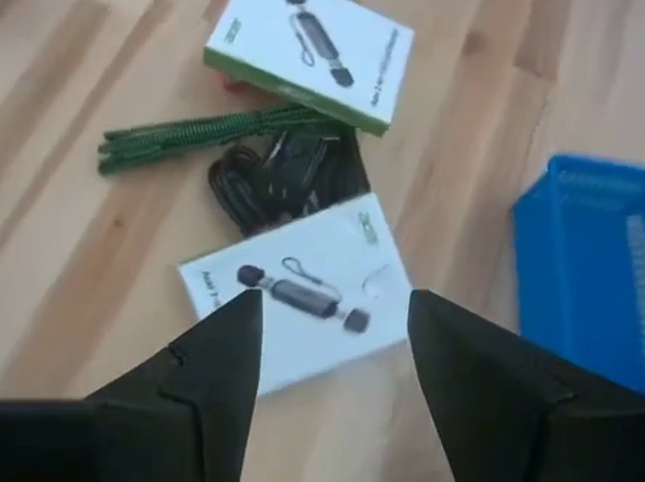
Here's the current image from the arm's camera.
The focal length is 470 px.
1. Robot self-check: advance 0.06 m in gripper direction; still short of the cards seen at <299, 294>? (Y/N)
Y.
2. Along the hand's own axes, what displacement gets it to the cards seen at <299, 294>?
0.007 m left / 0.068 m down / 0.129 m forward.
